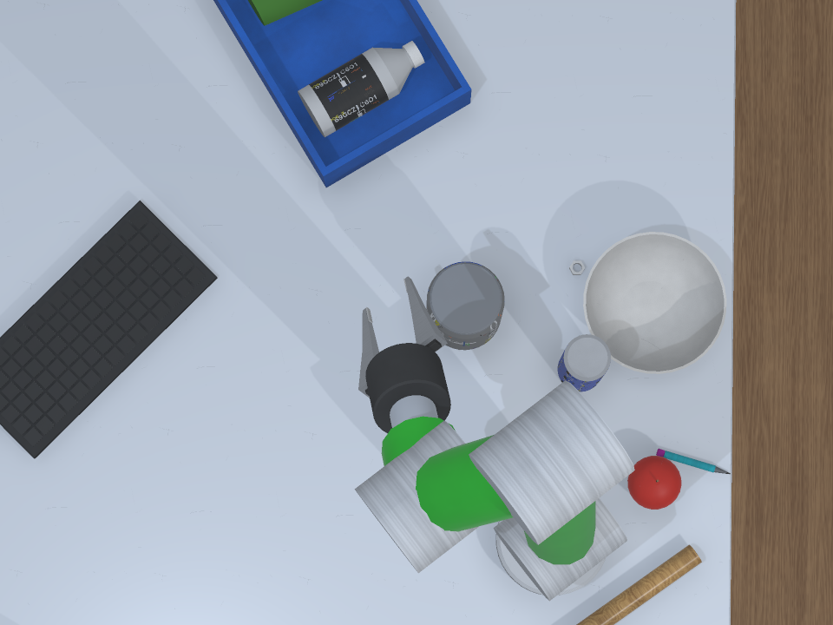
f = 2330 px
- Work out how far the bowl near (655, 302) is from the camera's viewpoint. In m, please.
- ~2.75 metres
- The keyboard near (94, 325) or the surface at (755, 359): which one is farther away from the camera?
- the surface at (755, 359)
- distance camera the can near (584, 362)
In m, please.
- ~2.61 metres
- For this image, determine the depth of the pen near (690, 461). In m, please.
- ~2.72 metres
- Along the viewing direction, how far away is the surface at (27, 336) (m)?
- ~2.73 metres
- Say whether the surface at (153, 214) is located less than 1 metre from the camera that shot this.
- no
- Is the surface at (383, 376) nearer to the camera than the surface at (686, 243), or the other way round?
- the surface at (383, 376)
- Find the depth of the surface at (473, 306). In m, please.
- ~2.61 metres
